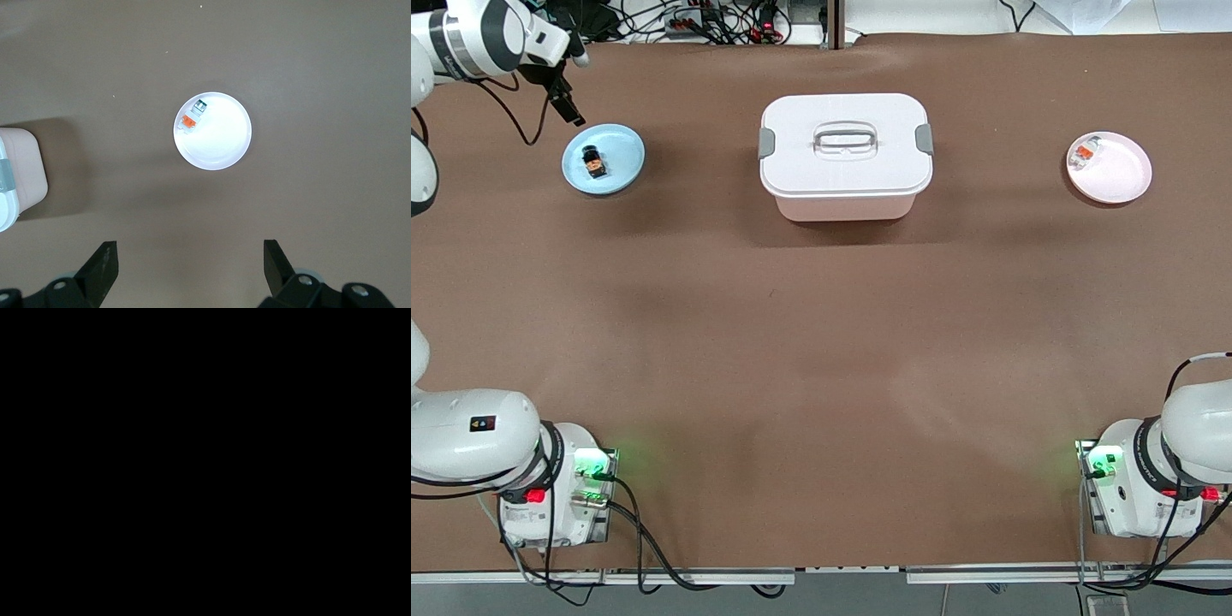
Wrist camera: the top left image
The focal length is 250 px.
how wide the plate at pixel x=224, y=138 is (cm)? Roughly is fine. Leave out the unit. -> 19
